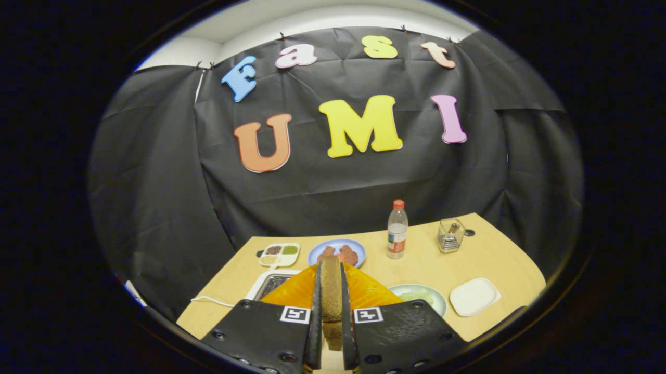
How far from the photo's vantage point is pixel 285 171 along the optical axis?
763 mm

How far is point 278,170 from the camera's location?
76.3 centimetres

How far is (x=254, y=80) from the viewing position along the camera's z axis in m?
0.630

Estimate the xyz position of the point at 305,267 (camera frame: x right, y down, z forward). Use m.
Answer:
(-0.110, 0.301, 0.509)

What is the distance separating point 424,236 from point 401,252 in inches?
7.09

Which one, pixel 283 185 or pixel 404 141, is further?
pixel 283 185

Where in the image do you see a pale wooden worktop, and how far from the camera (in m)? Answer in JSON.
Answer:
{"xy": [416, 270], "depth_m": 0.412}

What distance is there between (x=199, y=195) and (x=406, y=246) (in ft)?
3.579

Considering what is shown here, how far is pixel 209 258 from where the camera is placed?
0.696 m

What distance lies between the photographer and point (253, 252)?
61.4 cm

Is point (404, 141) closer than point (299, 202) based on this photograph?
Yes

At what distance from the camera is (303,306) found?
6.8cm

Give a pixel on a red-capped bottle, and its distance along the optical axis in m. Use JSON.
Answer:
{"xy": [397, 231], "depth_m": 0.459}

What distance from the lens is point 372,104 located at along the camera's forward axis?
66.1 centimetres

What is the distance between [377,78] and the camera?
61.1cm

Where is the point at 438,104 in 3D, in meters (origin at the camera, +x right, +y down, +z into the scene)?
(0.506, -0.497, 0.610)

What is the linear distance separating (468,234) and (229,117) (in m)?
1.323

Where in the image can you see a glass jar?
(450,236)

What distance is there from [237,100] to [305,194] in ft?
2.410

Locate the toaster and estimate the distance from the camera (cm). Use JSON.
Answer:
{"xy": [272, 284], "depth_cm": 25.7}

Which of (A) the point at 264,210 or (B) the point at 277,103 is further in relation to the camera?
(A) the point at 264,210

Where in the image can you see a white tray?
(473, 296)

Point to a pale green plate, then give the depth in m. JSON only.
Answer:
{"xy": [420, 296], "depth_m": 0.286}
